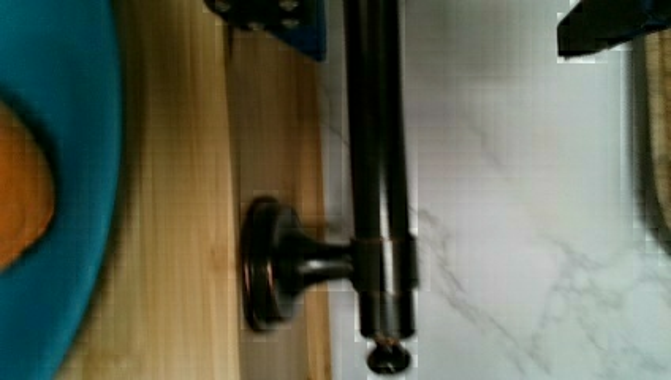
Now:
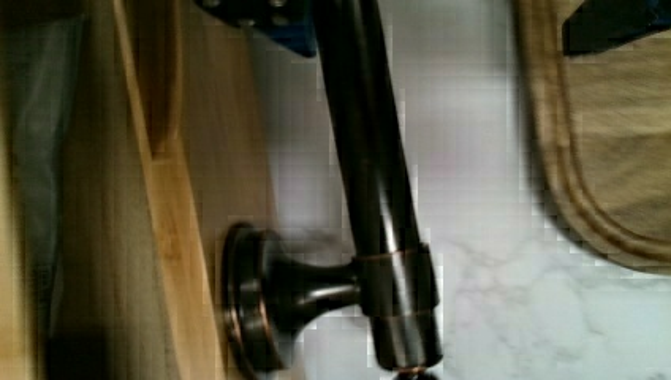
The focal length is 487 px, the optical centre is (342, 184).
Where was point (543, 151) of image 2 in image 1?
[656, 164]
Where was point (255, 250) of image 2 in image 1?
moved
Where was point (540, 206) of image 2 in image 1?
[642, 218]
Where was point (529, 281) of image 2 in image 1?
[624, 287]
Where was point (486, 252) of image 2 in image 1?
[585, 255]
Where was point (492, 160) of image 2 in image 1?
[602, 169]
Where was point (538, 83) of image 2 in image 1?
[655, 97]
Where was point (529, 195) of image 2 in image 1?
[634, 206]
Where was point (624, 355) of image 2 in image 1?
out of view
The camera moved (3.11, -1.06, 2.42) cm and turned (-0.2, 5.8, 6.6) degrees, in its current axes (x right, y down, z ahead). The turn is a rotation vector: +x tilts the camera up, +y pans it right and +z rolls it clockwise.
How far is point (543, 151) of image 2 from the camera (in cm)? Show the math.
In image 1: (656, 164)
Lens distortion: small
Corrected for the turn = (656, 164) rotated by (0.2, -5.8, -6.6) degrees = (586, 132)
Shift in x = 586 - 543 = 43 px
Pixels from centre = 586 - 342 = 244 px
Depth = (focal length · move right - pixels from centre · move ahead) / shift = (487 · 3.11 - 244 · 2.42) / 43 = (1514.57 - 590.48) / 43 = 924.09 / 43 = 21.5 cm
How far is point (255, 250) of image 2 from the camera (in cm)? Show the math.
In image 1: it moved, so can't triangulate
Depth ≈ 15.1 cm
